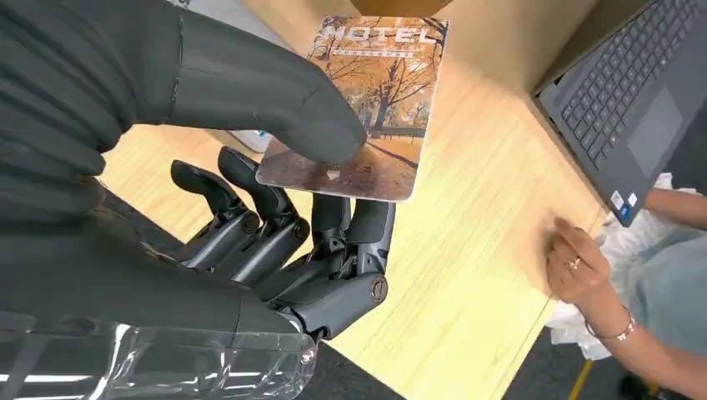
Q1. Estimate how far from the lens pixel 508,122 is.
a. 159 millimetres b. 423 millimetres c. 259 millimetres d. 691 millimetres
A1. b

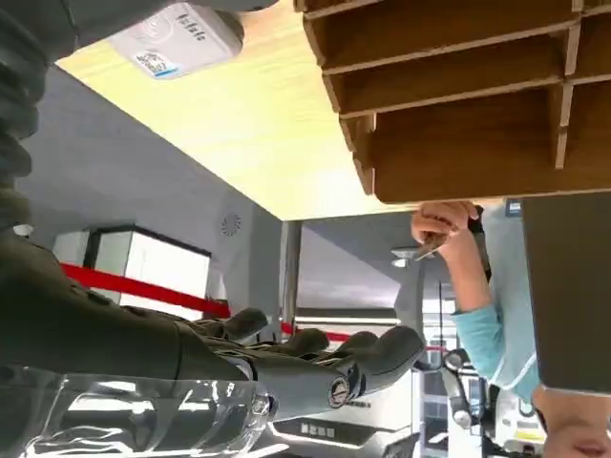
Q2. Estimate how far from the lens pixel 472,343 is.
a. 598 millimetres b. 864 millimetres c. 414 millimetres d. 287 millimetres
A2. b

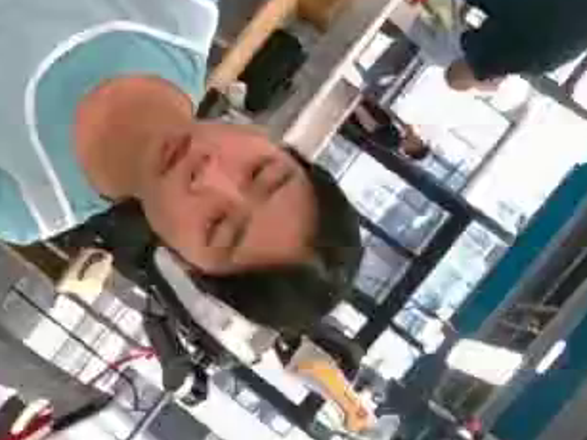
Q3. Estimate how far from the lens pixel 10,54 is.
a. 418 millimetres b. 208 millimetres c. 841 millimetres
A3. c

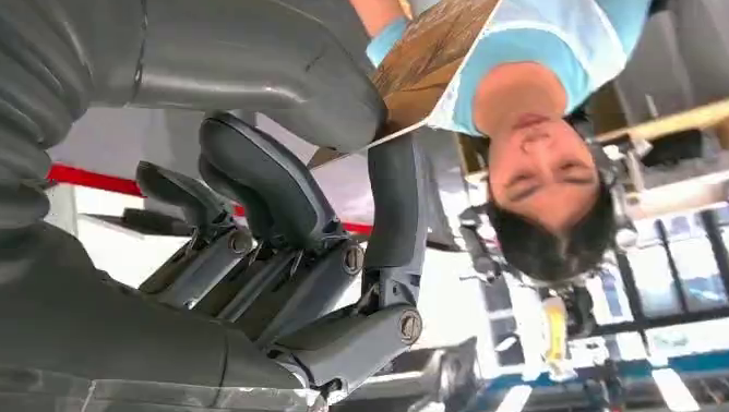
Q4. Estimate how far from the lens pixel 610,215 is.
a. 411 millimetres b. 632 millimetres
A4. b

